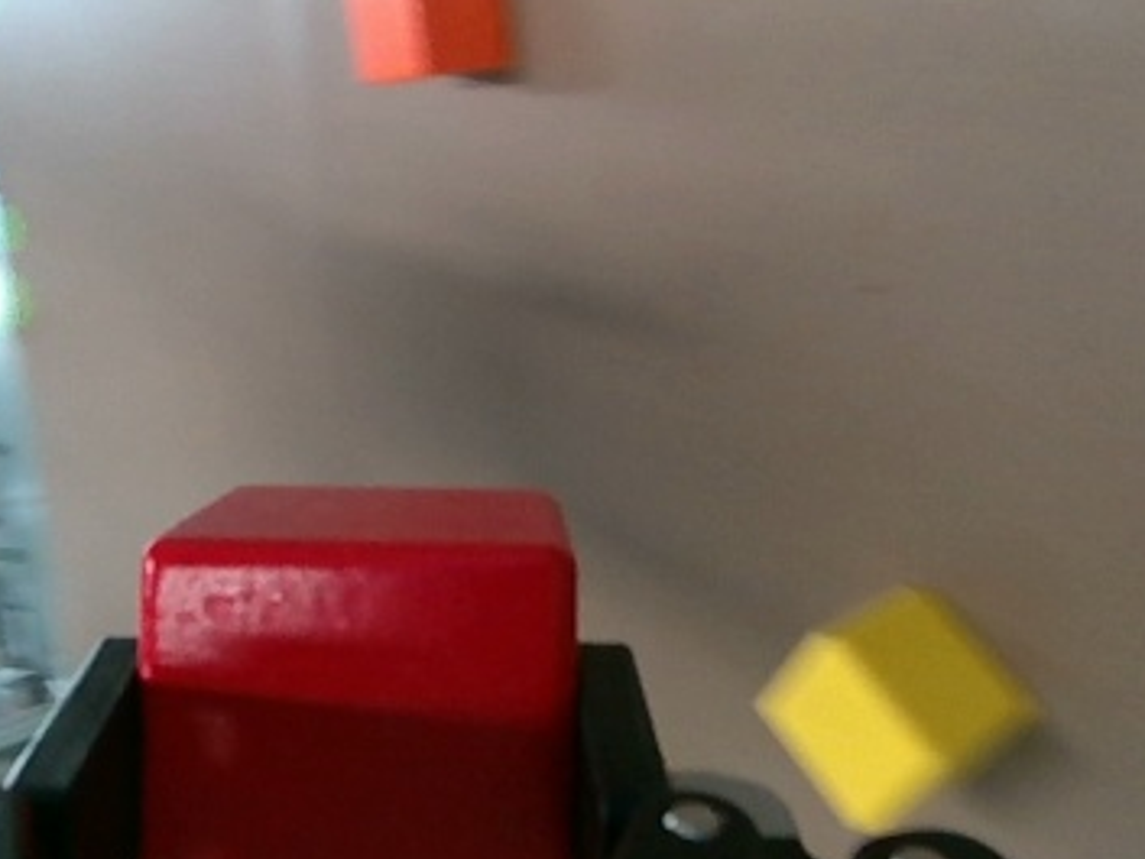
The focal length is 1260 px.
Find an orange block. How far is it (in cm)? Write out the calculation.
Position in the image: (423, 14)
Opposite edges: (347, 25), (505, 11)
Size in pixels = √((505 - 347)² + (25 - 11)²) = 159 px
Physical size ≈ 7.1 cm
Distance from the camera = focal length · physical size / size in pixels = 1260 · 7.1 / 159 = 56.3 cm
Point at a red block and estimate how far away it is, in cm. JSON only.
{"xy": [358, 653], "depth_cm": 14.4}
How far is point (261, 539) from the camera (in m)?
0.15
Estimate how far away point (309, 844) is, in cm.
14.4
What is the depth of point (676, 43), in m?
0.47
